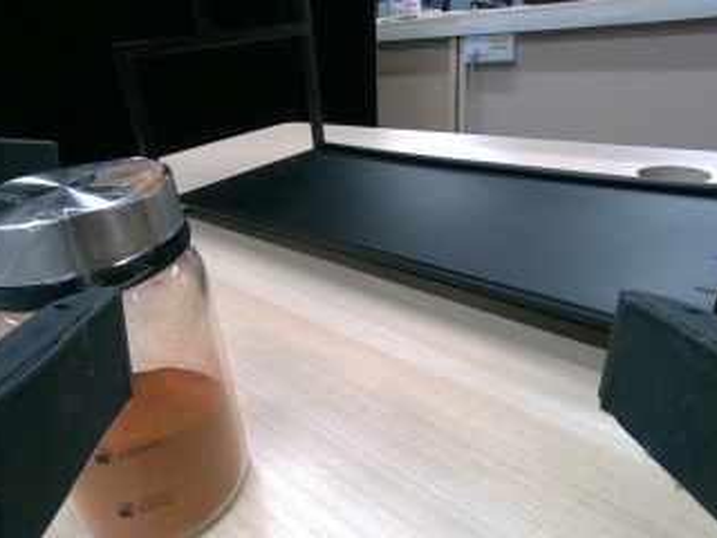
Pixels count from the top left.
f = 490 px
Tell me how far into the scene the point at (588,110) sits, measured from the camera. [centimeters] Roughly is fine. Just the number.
153
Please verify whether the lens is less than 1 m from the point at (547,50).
no
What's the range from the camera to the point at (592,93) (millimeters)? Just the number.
1503
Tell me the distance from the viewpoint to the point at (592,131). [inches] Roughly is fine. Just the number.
61
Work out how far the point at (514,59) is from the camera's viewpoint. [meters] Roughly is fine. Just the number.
1.56
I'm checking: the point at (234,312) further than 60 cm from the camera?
no
